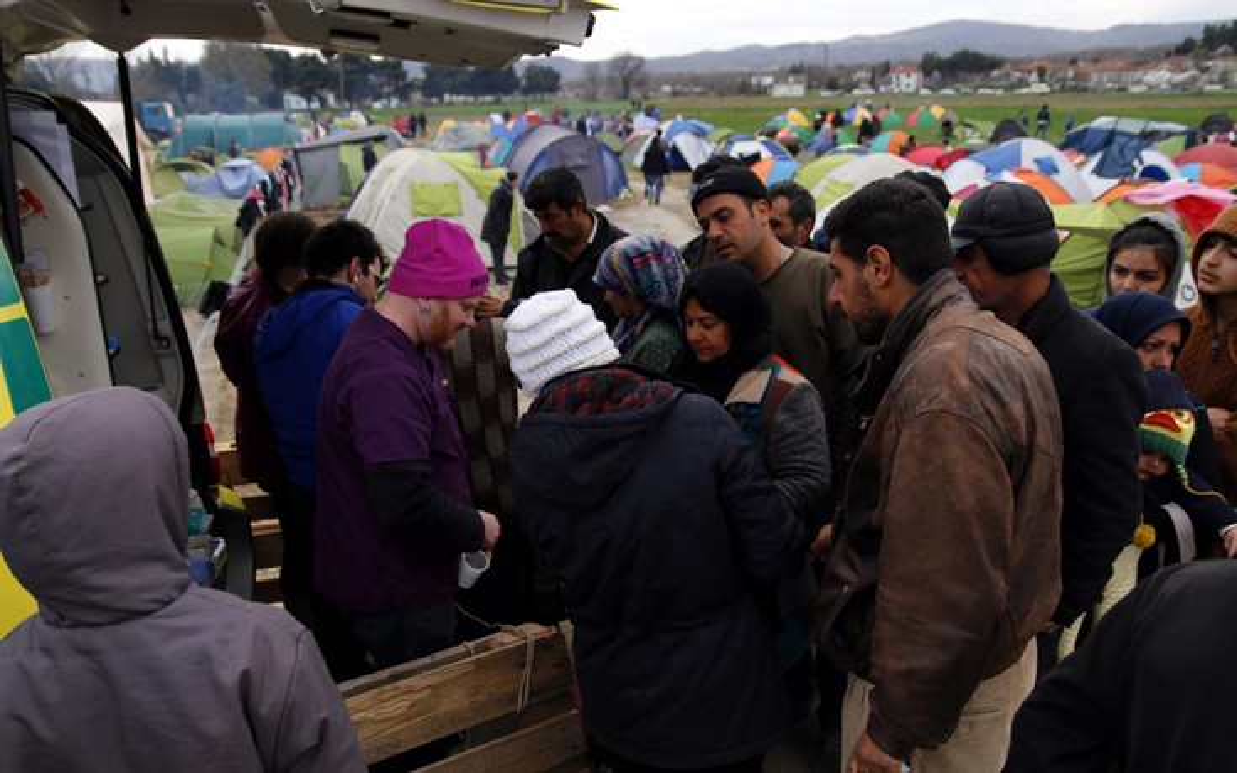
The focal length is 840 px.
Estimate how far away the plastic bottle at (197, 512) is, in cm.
346.1
